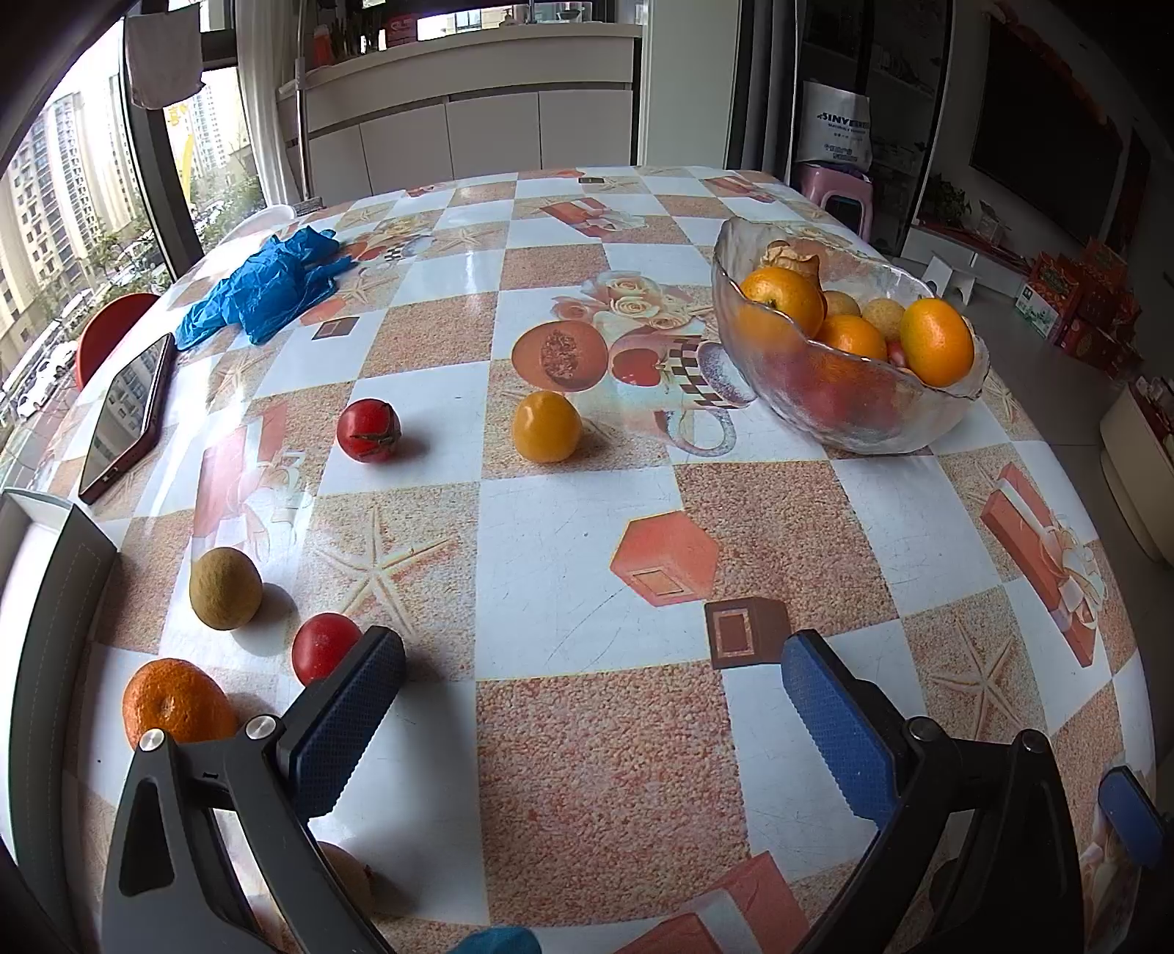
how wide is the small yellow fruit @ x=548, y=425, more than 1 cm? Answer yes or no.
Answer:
yes
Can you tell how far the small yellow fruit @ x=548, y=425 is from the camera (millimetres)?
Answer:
From where the picture was taken, the small yellow fruit @ x=548, y=425 is about 138 mm away.
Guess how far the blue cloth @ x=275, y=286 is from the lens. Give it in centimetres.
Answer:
Seen from the camera, the blue cloth @ x=275, y=286 lies at a depth of 21.1 cm.
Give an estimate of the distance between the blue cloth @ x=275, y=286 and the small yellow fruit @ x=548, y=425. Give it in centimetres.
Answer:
Measured in 3D, the distance from the blue cloth @ x=275, y=286 to the small yellow fruit @ x=548, y=425 is 23.1 cm.
